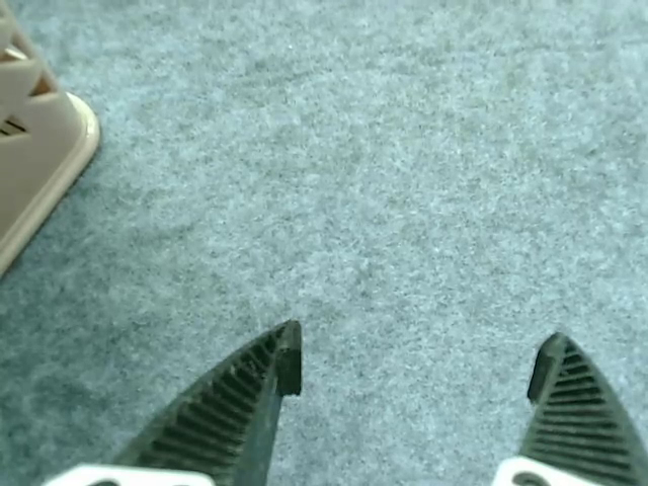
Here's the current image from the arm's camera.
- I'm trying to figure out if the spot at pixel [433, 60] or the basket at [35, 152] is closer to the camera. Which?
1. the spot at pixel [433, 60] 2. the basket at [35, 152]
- 2
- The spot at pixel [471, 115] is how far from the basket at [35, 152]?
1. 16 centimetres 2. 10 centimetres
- 1
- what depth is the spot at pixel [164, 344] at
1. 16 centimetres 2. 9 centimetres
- 1
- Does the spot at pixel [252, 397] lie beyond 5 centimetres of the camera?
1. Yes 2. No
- 1
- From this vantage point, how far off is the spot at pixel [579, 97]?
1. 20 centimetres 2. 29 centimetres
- 1
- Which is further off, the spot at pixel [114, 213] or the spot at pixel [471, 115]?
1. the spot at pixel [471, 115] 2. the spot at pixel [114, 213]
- 1
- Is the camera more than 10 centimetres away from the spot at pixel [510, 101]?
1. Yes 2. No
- 1
